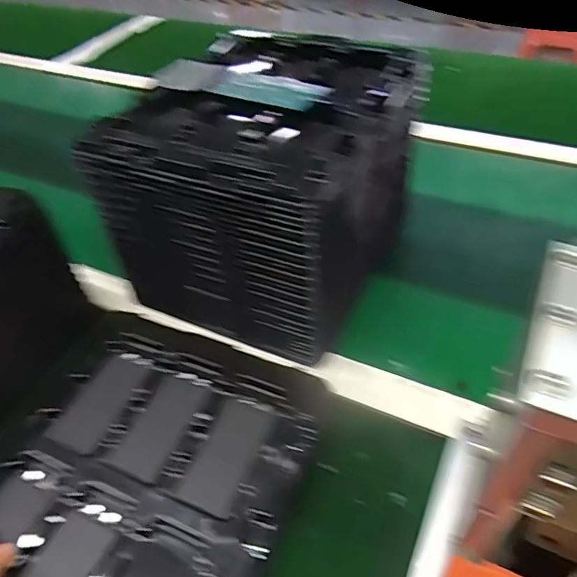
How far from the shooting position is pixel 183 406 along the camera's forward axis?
0.40m

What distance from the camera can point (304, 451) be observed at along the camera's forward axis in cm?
37.2

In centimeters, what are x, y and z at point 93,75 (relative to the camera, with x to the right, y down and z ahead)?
(-39.5, -43.3, 101.6)

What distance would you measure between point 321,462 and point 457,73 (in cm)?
66.4

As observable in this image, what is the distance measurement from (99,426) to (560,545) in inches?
12.43

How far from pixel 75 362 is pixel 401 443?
0.32 meters

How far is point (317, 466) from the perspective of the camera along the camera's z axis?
39.3cm

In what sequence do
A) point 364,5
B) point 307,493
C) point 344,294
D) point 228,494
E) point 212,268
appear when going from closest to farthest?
point 228,494 < point 307,493 < point 212,268 < point 344,294 < point 364,5

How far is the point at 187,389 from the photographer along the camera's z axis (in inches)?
16.04

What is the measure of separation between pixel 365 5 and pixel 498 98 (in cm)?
199.2

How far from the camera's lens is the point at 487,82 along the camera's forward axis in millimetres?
786

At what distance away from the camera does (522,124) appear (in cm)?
74.2

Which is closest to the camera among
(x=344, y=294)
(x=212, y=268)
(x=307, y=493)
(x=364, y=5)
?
(x=307, y=493)

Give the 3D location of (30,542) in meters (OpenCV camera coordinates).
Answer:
(-0.171, 0.168, 0.332)

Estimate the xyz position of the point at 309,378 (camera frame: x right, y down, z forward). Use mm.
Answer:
(17, 73, 405)

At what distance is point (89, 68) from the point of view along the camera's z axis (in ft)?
3.28

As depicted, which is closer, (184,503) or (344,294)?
(184,503)

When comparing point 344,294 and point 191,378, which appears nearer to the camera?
point 191,378

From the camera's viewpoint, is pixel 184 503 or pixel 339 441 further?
pixel 339 441

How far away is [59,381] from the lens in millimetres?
480

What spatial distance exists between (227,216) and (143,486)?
206 mm

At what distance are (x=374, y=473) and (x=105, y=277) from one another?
12.32 inches

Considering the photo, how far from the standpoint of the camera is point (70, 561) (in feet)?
1.07
